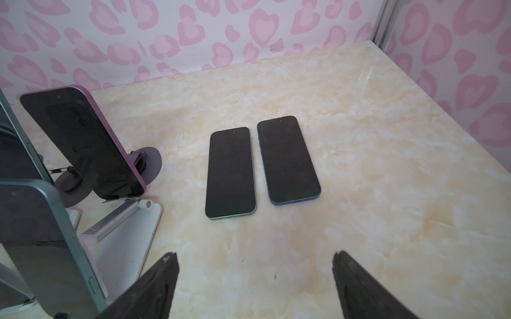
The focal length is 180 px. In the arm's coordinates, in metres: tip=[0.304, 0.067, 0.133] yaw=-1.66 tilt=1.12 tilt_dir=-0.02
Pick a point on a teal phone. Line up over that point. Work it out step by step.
Teal phone: at (61, 265)
Spot straight below the gripper: (268, 283)
Gap right in the image ≈ -0.166 m
Gap up in the image ≈ 0.008 m
Image right, in the arm's axes = (cos(yaw), sin(yaw)) = (cos(-1.66), sin(-1.66)) = (-0.089, -0.996)
Image up, in the arm's axes = (-sin(yaw), cos(yaw)) = (0.996, -0.089)
Move = gap right × image right + gap up × image up = -0.166 × (-0.089, -0.996) + 0.008 × (0.996, -0.089) = (0.023, 0.165) m
New position = tip + move = (0.304, 0.067) + (0.023, 0.165) = (0.327, 0.232) m
Length of the move = √(0.023² + 0.165²) = 0.167 m
Lined up before the move (within 0.02 m)? 0.167 ≥ 0.02, so no
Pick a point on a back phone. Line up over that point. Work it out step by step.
Back phone: at (231, 188)
Spot straight below the gripper: (268, 283)
Gap right in the image ≈ -0.046 m
Gap up in the image ≈ 0.106 m
Image right, in the arm's axes = (cos(yaw), sin(yaw)) = (cos(-1.66), sin(-1.66)) = (-0.089, -0.996)
Image up, in the arm's axes = (-sin(yaw), cos(yaw)) = (0.996, -0.089)
Move = gap right × image right + gap up × image up = -0.046 × (-0.089, -0.996) + 0.106 × (0.996, -0.089) = (0.110, 0.036) m
New position = tip + move = (0.304, 0.067) + (0.110, 0.036) = (0.414, 0.103) m
Length of the move = √(0.110² + 0.036²) = 0.116 m
Lined up before the move (within 0.02 m)? 0.116 ≥ 0.02, so no
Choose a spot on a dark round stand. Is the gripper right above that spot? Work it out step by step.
Dark round stand: at (146, 156)
Spot straight below the gripper: (268, 283)
Gap right in the image ≈ -0.207 m
Gap up in the image ≈ 0.180 m
Image right, in the arm's axes = (cos(yaw), sin(yaw)) = (cos(-1.66), sin(-1.66)) = (-0.089, -0.996)
Image up, in the arm's axes = (-sin(yaw), cos(yaw)) = (0.996, -0.089)
Move = gap right × image right + gap up × image up = -0.207 × (-0.089, -0.996) + 0.180 × (0.996, -0.089) = (0.198, 0.190) m
New position = tip + move = (0.304, 0.067) + (0.198, 0.190) = (0.502, 0.257) m
Length of the move = √(0.198² + 0.190²) = 0.274 m
Lined up (within 0.02 m)? 0.274 ≥ 0.02, so no
